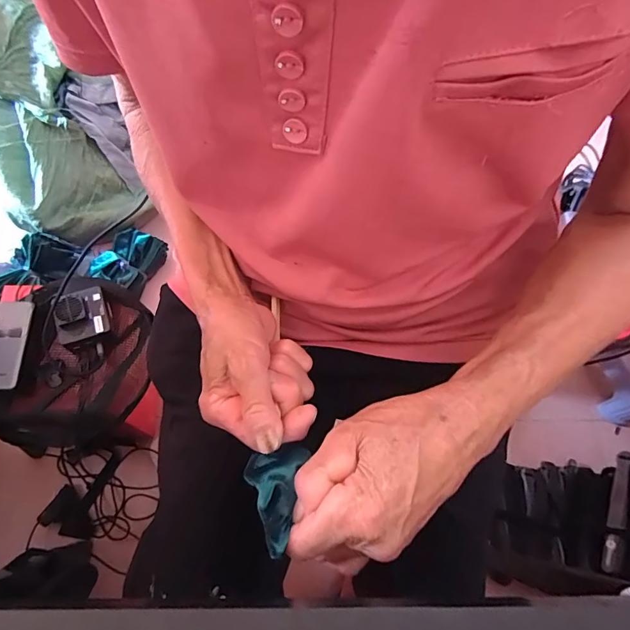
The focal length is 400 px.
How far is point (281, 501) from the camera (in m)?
0.21
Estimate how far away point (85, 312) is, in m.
0.57
